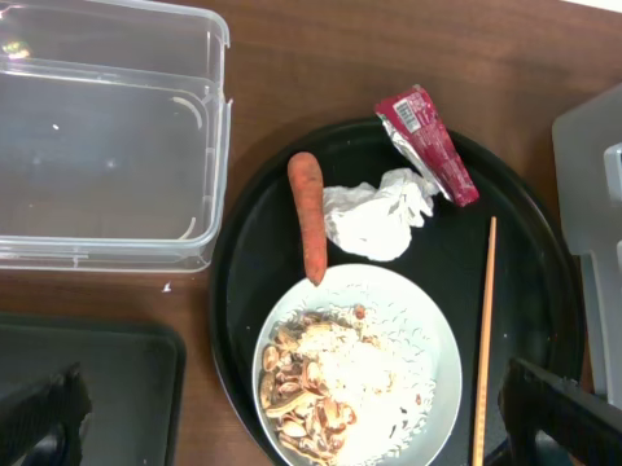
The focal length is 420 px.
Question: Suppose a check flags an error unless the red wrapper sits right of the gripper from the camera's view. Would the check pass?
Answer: yes

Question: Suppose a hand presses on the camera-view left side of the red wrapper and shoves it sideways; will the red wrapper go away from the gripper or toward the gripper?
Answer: away from the gripper

